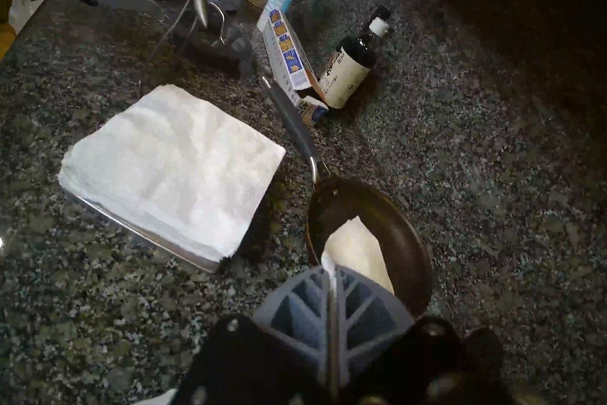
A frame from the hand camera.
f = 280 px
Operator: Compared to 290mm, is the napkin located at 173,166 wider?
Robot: No.
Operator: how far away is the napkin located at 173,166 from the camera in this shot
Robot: Approximately 260mm.
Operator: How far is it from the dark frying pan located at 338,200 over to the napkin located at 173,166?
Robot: Approximately 224mm.
